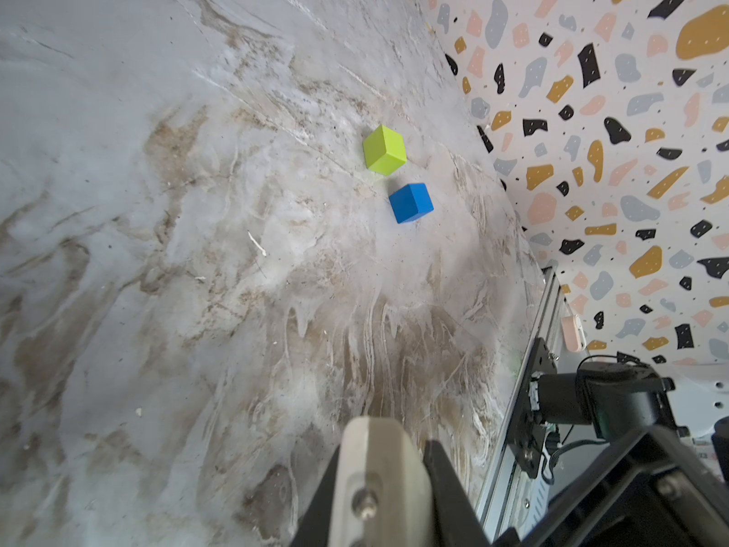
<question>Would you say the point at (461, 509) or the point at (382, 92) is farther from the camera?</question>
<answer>Between the point at (461, 509) and the point at (382, 92), the object deeper in the scene is the point at (382, 92).</answer>
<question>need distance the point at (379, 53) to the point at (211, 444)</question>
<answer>The 3D distance between the point at (379, 53) and the point at (211, 444) comes to 42.2 centimeters.</answer>
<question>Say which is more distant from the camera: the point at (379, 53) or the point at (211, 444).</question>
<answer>Out of the point at (379, 53) and the point at (211, 444), the one further from the camera is the point at (379, 53).</answer>
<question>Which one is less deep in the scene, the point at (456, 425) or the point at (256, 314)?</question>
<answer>For the point at (456, 425) versus the point at (256, 314), closer to the camera is the point at (256, 314).</answer>
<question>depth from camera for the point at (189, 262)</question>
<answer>The picture puts the point at (189, 262) at a depth of 19.0 centimeters.</answer>
